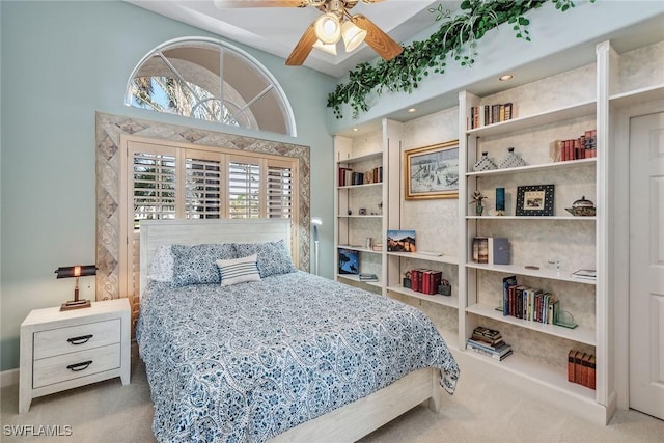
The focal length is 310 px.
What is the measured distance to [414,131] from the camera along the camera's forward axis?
144 inches

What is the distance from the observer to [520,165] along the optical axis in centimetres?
263

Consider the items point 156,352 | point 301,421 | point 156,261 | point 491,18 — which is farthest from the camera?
point 156,261

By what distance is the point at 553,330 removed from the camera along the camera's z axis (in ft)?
7.64

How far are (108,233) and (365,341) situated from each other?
2504mm

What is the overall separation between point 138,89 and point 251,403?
307cm

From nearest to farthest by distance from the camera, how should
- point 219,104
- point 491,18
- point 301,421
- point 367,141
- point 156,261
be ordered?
point 301,421, point 491,18, point 156,261, point 219,104, point 367,141

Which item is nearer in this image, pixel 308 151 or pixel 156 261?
pixel 156 261

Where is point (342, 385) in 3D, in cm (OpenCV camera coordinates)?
(6, 88, 165)

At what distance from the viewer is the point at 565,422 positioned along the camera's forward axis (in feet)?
6.73

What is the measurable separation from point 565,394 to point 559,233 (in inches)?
47.4

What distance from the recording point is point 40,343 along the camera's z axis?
2160mm

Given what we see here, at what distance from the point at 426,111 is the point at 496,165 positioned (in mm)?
1010

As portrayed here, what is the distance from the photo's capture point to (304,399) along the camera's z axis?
1.52 m

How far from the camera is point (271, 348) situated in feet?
5.03

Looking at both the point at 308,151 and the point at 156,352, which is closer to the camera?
the point at 156,352

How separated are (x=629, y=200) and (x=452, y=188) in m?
1.36

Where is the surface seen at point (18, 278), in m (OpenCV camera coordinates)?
(-2.50, 0.45, 2.45)

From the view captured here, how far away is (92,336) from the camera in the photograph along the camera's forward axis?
2328 mm

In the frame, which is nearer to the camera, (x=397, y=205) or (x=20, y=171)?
(x=20, y=171)

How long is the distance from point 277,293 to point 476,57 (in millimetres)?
2614

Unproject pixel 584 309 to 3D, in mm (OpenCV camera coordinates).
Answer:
(1983, 692, 2412)

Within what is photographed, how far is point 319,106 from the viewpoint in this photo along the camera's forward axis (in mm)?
4176
